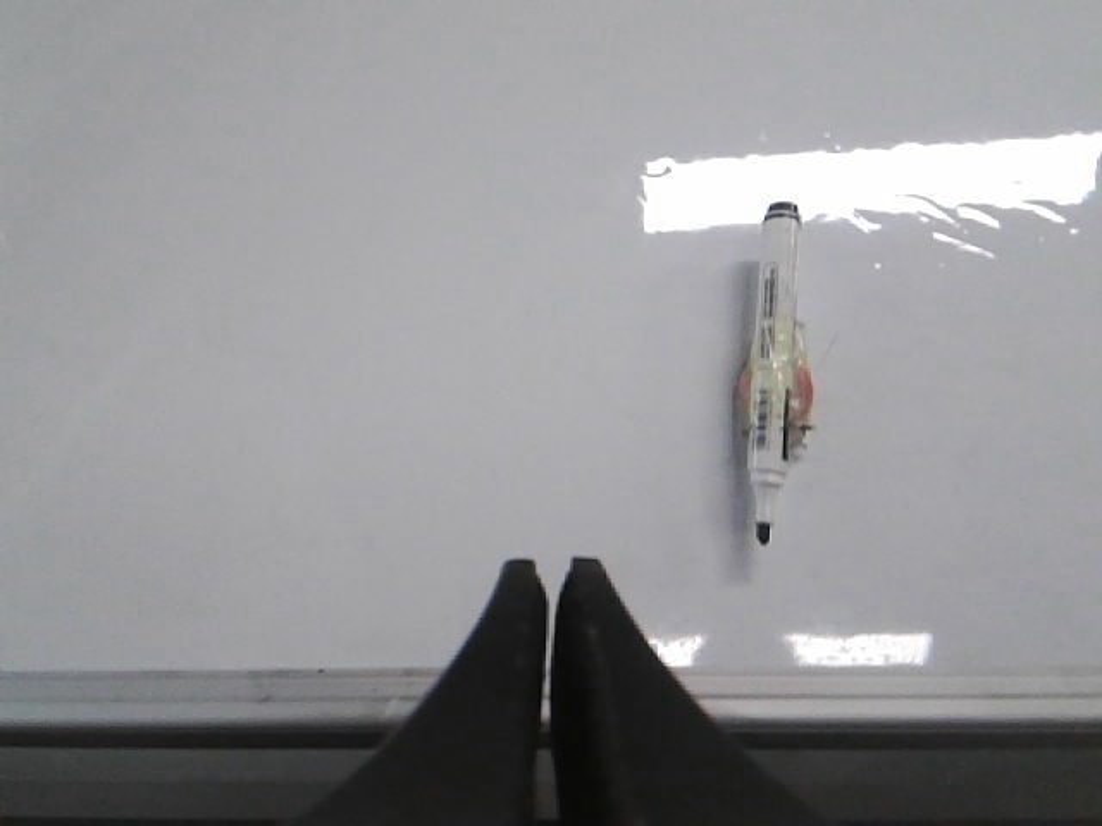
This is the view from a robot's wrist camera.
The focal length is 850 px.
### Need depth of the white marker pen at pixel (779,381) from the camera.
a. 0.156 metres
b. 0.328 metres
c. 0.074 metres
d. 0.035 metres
b

